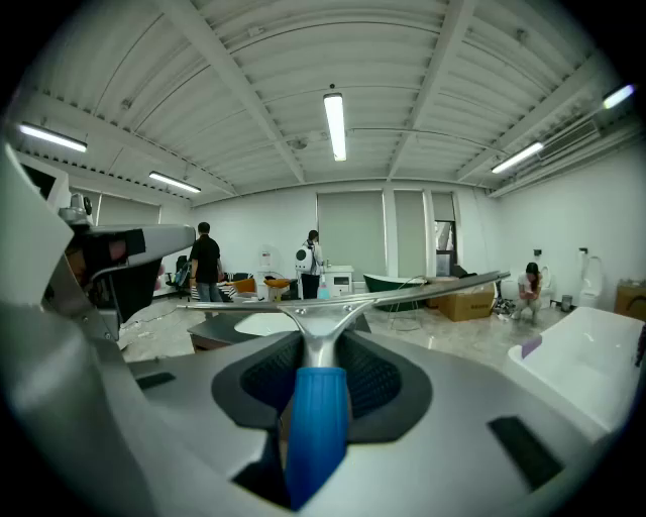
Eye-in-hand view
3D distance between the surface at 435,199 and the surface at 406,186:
2.7 ft
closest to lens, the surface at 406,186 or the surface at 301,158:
The surface at 301,158
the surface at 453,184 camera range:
9.1 ft
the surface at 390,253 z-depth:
10.2 ft
